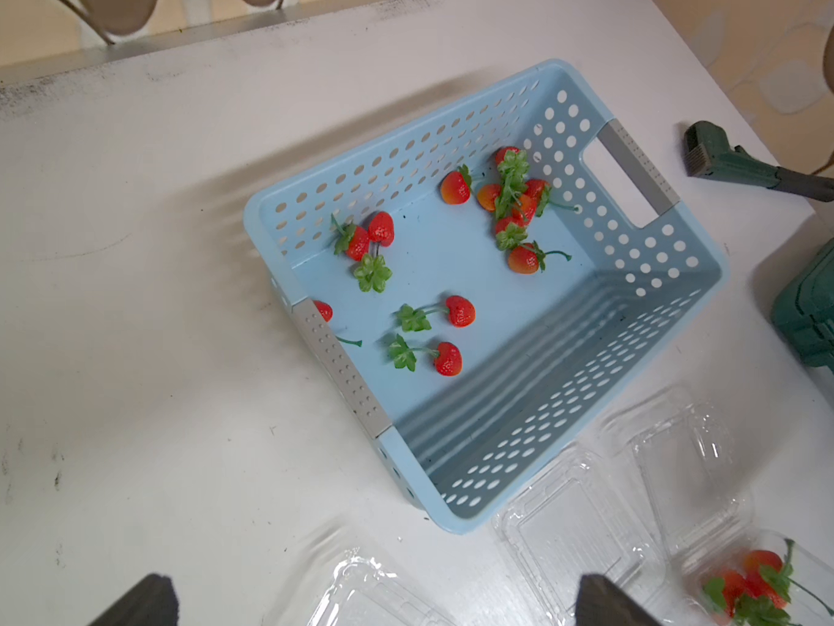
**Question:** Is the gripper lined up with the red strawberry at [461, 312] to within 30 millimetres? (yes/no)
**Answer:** No.

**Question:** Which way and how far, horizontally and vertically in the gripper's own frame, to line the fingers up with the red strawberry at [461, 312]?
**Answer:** Right by 67 millimetres, then down by 26 millimetres.

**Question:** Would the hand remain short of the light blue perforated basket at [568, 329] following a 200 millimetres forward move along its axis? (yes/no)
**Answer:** Yes.

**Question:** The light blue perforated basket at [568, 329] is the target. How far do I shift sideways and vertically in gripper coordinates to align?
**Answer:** Right by 166 millimetres, then down by 49 millimetres.

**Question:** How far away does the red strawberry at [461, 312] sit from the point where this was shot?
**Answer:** 324 millimetres.

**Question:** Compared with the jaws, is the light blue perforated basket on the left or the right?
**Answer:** Right.

